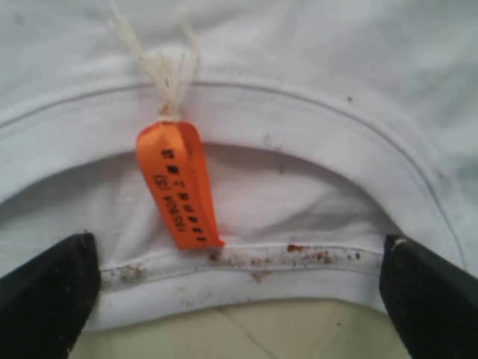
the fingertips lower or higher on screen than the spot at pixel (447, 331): higher
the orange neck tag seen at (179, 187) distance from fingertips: 4 centimeters
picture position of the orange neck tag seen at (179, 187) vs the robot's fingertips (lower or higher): higher
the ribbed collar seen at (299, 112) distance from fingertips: 5 centimeters
